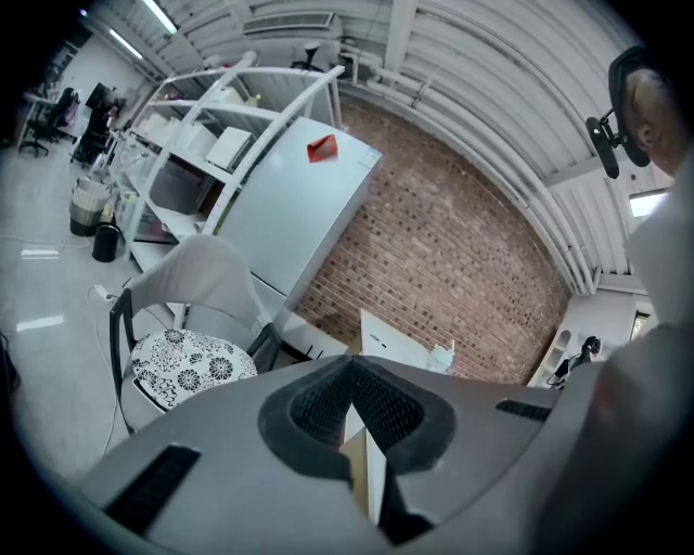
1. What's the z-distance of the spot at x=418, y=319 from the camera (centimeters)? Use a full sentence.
The spot at x=418, y=319 sits 139.5 centimeters from the camera.
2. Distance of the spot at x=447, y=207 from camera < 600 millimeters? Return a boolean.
false
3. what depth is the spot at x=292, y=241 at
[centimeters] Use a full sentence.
The spot at x=292, y=241 appears at a camera distance of 74.2 centimeters.
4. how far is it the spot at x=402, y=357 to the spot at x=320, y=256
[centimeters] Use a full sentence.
The actual distance between the spot at x=402, y=357 and the spot at x=320, y=256 is close to 71.7 centimeters.
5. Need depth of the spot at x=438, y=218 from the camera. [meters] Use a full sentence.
Seen from the camera, the spot at x=438, y=218 lies at a depth of 1.336 meters.
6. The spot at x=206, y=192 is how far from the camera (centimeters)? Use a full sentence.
The spot at x=206, y=192 appears at a camera distance of 131.0 centimeters.
